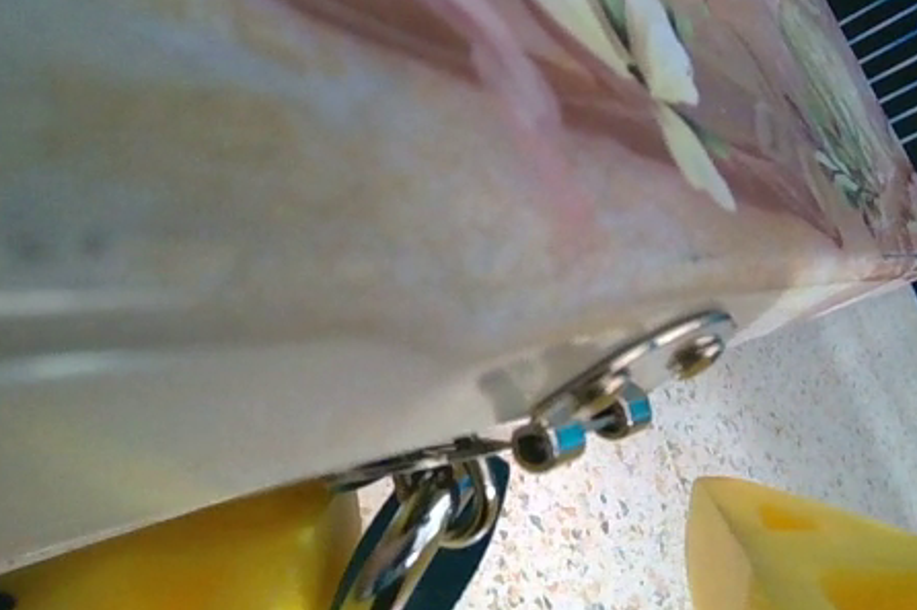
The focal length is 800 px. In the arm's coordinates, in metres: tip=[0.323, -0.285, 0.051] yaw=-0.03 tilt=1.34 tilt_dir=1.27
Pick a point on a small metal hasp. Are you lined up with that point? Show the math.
Small metal hasp: at (624, 378)
Going straight down, the gripper lands at: (466, 535)
Offset right in the image ~ -0.013 m (measured in the arm's xy plane; from this camera angle, the point appears right of the landing spot)
Offset up in the image ~ 0.004 m
Image right, in the arm's axes = (cos(yaw), sin(yaw)) = (cos(-0.03), sin(-0.03)) = (1.000, -0.030)
Image up, in the arm's axes = (-sin(yaw), cos(yaw)) = (0.030, 1.000)
Move = offset right * image right + offset up * image up = -0.013 * (1.000, -0.030) + 0.004 * (0.030, 1.000) = (-0.013, 0.004) m
Target = tip + move = (0.323, -0.285) + (-0.013, 0.004) = (0.310, -0.281) m
Length of the move = sqrt((-0.013)**2 + 0.004**2) = 0.014 m
Lined up (within 0.02 m)? 0.014 < 0.02, so yes
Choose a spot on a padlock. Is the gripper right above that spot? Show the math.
Padlock: at (404, 586)
Going straight down, the gripper lands at: (466, 535)
Offset right in the image ~ -0.013 m
Offset up in the image ~ -0.009 m
Image right, in the arm's axes = (cos(yaw), sin(yaw)) = (cos(-0.03), sin(-0.03)) = (1.000, -0.030)
Image up, in the arm's axes = (-sin(yaw), cos(yaw)) = (0.030, 1.000)
Move = offset right * image right + offset up * image up = -0.013 * (1.000, -0.030) + (-0.009) * (0.030, 1.000) = (-0.013, -0.009) m
Target = tip + move = (0.323, -0.285) + (-0.013, -0.009) = (0.310, -0.294) m
Length of the move = sqrt((-0.013)**2 + (-0.009)**2) = 0.016 m
Lined up (within 0.02 m)? 0.016 < 0.02, so yes
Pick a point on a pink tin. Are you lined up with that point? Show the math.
Pink tin: at (266, 37)
Going straight down, the gripper lands at: (466, 535)
Offset right in the image ~ -0.059 m
Offset up in the image ~ 0.002 m
Image right, in the arm's axes = (cos(yaw), sin(yaw)) = (cos(-0.03), sin(-0.03)) = (1.000, -0.030)
Image up, in the arm's axes = (-sin(yaw), cos(yaw)) = (0.030, 1.000)
Move = offset right * image right + offset up * image up = -0.059 * (1.000, -0.030) + 0.002 * (0.030, 1.000) = (-0.059, 0.004) m
Target = tip + move = (0.323, -0.285) + (-0.059, 0.004) = (0.264, -0.281) m
Length of the move = sqrt((-0.059)**2 + 0.004**2) = 0.059 m
Lined up (within 0.02 m)? 0.059 >= 0.02, so no
